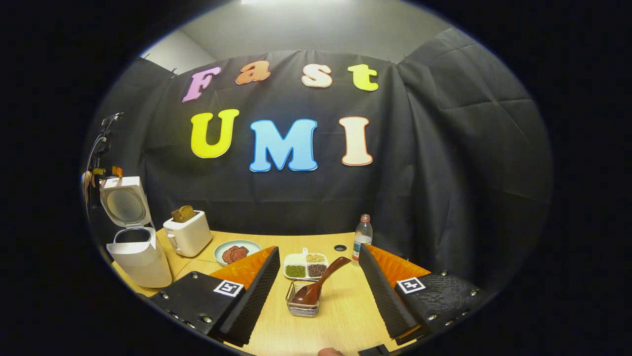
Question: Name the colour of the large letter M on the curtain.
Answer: The letter M is blue.

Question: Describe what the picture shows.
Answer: A fisheye view shows a gripper over a wooden table with a spoon on a small wire basket, a divided dish of beans or grains, a plate of food, a bottle, a toaster and a white appliance with its lid up, in front of a black curtain with colourful letters reading "Fast UMI".

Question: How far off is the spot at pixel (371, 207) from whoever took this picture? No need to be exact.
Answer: Somewhere near 857 mm.

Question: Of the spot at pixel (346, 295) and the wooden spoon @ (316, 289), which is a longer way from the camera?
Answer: I'd go with the spot at pixel (346, 295).

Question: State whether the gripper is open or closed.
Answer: The gripper is open.

